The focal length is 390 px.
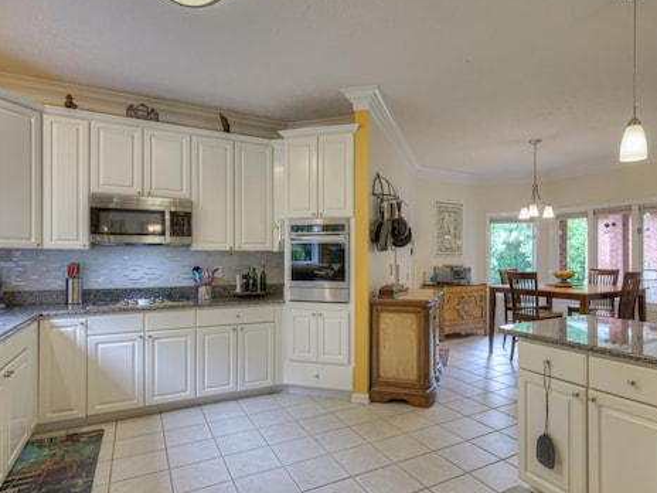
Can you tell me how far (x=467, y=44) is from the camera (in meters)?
2.57

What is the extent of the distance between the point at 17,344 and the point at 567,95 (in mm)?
4390

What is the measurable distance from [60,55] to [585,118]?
452 centimetres

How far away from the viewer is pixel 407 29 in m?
2.44

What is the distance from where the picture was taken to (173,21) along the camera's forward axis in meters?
2.52

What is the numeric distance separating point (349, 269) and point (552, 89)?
2.27 meters

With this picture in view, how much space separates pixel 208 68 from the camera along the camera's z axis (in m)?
3.12

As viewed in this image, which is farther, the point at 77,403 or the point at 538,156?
the point at 538,156

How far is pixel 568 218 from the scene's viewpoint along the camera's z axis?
19.3ft

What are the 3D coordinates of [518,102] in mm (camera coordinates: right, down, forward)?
(1729, -1292, 3454)

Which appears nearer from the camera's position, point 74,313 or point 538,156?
point 74,313

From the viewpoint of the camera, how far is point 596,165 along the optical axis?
5389mm

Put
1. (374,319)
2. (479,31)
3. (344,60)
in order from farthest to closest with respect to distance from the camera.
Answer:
(374,319) → (344,60) → (479,31)

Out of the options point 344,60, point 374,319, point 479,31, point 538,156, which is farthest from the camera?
point 538,156

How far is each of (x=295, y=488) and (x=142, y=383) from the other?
1.65m

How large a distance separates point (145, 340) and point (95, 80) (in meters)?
2.13

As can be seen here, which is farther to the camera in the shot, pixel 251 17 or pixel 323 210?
pixel 323 210

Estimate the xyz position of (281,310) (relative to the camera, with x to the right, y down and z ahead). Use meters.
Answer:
(-0.42, 0.60, 3.64)

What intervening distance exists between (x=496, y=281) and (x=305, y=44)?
5244 mm

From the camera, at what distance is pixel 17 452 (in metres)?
2.47

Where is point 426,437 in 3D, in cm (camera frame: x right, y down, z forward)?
(71, 136, 270)

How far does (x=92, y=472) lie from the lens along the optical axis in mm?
2381

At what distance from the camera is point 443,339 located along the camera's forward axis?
5.76 m
